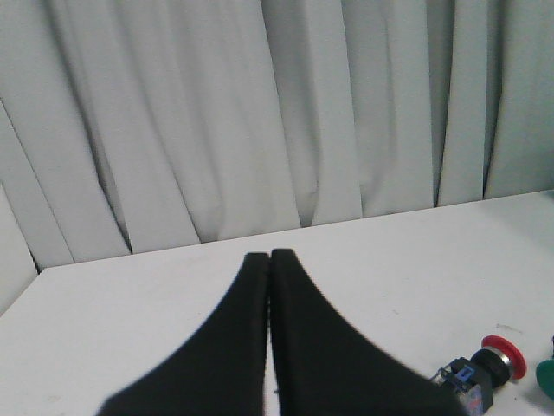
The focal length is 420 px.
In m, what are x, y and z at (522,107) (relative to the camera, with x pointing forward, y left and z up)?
(0.640, -0.366, 0.121)

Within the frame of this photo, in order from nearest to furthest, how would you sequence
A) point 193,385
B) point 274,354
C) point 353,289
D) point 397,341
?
point 193,385 < point 274,354 < point 397,341 < point 353,289

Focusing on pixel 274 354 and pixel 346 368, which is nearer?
pixel 346 368

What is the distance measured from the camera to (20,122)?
22.67 inches

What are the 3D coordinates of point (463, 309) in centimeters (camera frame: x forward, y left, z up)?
(45.9, -20.0, -13.0)

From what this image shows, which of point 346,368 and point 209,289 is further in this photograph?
point 209,289

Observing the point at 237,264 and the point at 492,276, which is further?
the point at 237,264

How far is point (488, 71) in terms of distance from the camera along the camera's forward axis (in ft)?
2.049

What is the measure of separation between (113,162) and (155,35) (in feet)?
0.606

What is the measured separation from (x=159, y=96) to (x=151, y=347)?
32.4 centimetres

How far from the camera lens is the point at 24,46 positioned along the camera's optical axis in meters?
0.543

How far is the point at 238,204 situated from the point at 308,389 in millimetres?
604

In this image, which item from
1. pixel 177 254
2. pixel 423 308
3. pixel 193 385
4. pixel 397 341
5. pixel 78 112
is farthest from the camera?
pixel 177 254

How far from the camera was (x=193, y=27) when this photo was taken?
55.9 centimetres

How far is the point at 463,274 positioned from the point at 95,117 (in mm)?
517

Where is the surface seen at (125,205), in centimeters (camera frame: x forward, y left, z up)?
(63.7, 22.8, -2.5)

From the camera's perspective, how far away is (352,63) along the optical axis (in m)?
0.596

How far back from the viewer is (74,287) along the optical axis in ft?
2.012

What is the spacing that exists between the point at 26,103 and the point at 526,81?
2.295ft

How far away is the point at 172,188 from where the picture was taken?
2.089ft

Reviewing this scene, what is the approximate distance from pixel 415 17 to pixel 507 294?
365mm

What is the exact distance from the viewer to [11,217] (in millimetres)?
633

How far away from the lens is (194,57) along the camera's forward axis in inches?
22.58
